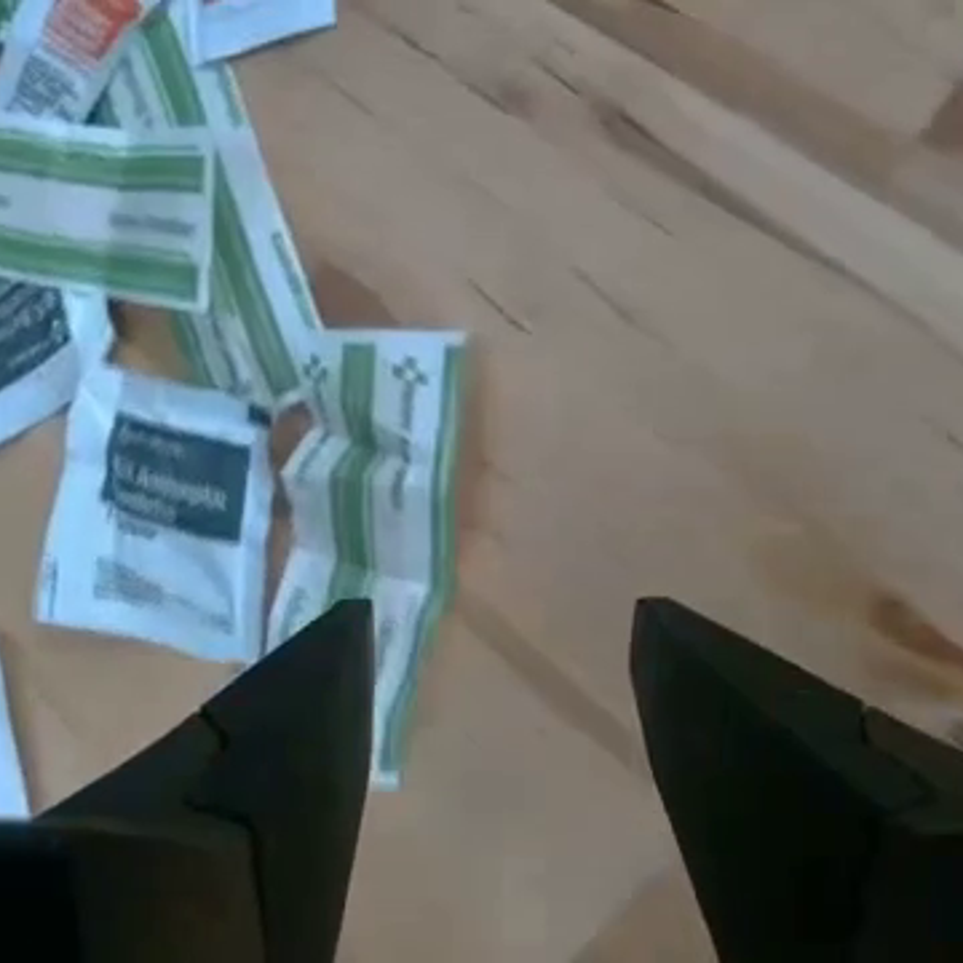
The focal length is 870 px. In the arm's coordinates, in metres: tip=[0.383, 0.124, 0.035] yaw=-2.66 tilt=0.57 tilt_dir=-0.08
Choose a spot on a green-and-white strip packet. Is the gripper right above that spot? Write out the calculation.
Green-and-white strip packet: pixel (46, 201)
Going straight down, the gripper lands at: (606, 576)
Gap right in the image ~ -0.121 m
Gap up in the image ~ 0.073 m
Image right, in the arm's axes = (cos(yaw), sin(yaw)) = (cos(-2.66), sin(-2.66)) = (-0.886, -0.463)
Image up, in the arm's axes = (-sin(yaw), cos(yaw)) = (0.463, -0.886)
Move = gap right * image right + gap up * image up = -0.121 * (-0.886, -0.463) + 0.073 * (0.463, -0.886) = (0.141, -0.009) m
Target = tip + move = (0.383, 0.124) + (0.141, -0.009) = (0.524, 0.115) m
Length of the move = sqrt(0.141**2 + (-0.009)**2) = 0.141 m
Lined up (within 0.02 m)? 0.141 >= 0.02, so no
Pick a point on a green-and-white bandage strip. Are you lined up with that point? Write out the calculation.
Green-and-white bandage strip: pixel (242, 338)
Going straight down, the gripper lands at: (606, 576)
Gap right in the image ~ -0.072 m
Gap up in the image ~ 0.042 m
Image right, in the arm's axes = (cos(yaw), sin(yaw)) = (cos(-2.66), sin(-2.66)) = (-0.886, -0.463)
Image up, in the arm's axes = (-sin(yaw), cos(yaw)) = (0.463, -0.886)
Move = gap right * image right + gap up * image up = -0.072 * (-0.886, -0.463) + 0.042 * (0.463, -0.886) = (0.083, -0.004) m
Target = tip + move = (0.383, 0.124) + (0.083, -0.004) = (0.466, 0.120) m
Length of the move = sqrt(0.083**2 + (-0.004)**2) = 0.083 m
Lined up (within 0.02 m)? 0.083 >= 0.02, so no
